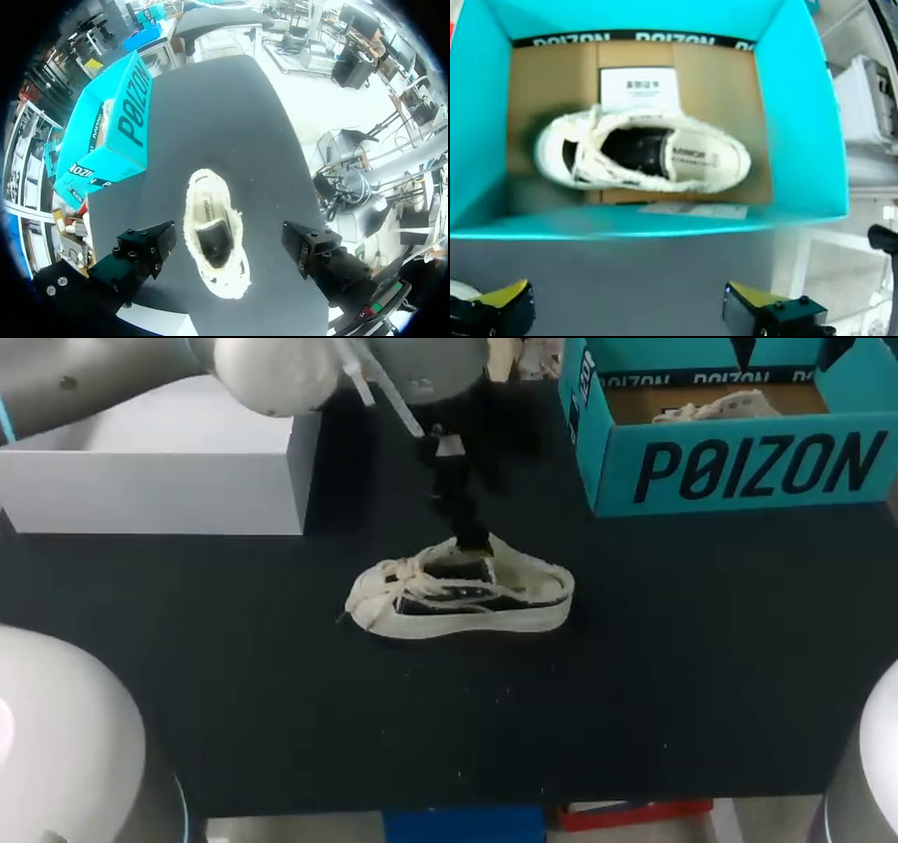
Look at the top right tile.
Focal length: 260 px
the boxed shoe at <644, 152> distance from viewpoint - 27.2 centimeters.
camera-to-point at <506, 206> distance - 29.5 centimeters.
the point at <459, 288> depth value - 26.5 centimeters.
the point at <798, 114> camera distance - 30.6 centimeters.
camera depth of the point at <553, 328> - 30.1 centimeters.
